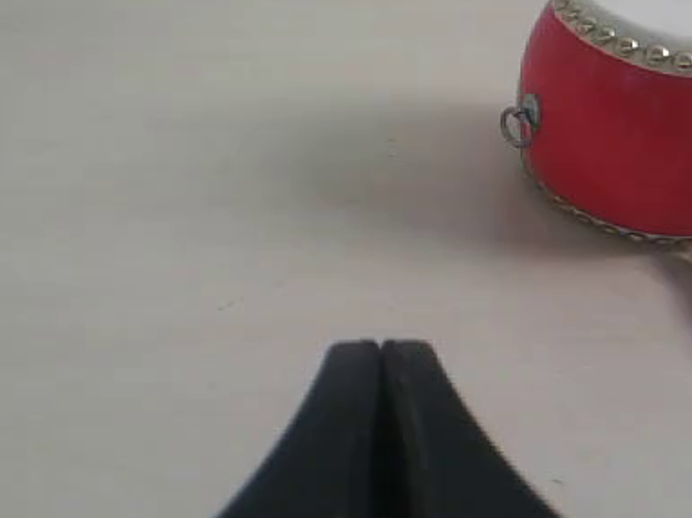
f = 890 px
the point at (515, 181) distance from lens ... 455 millimetres.
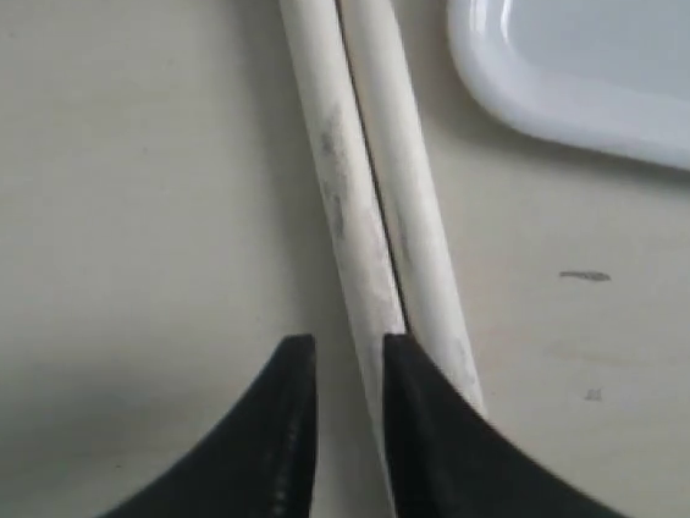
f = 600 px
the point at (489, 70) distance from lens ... 149 millimetres.
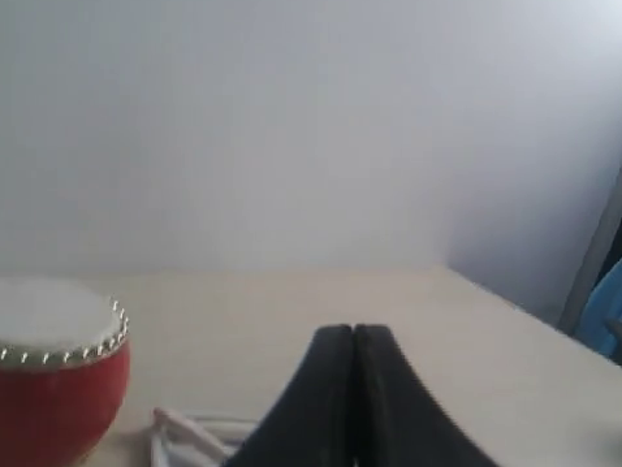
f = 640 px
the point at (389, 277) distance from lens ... 1020 millimetres.
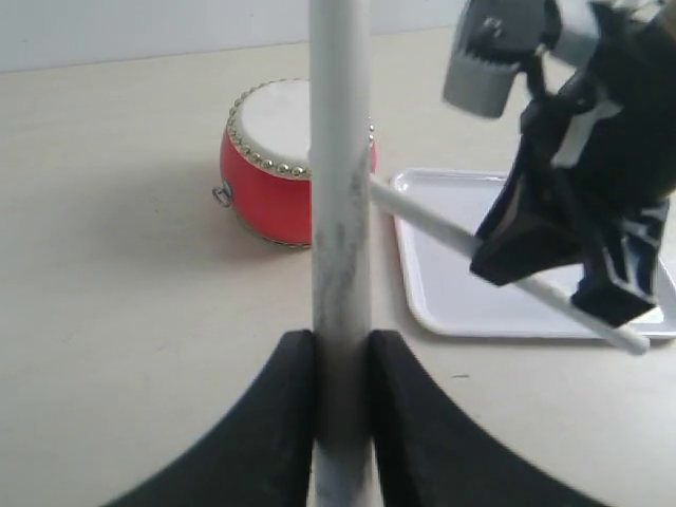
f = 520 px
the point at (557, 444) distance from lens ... 388 millimetres.
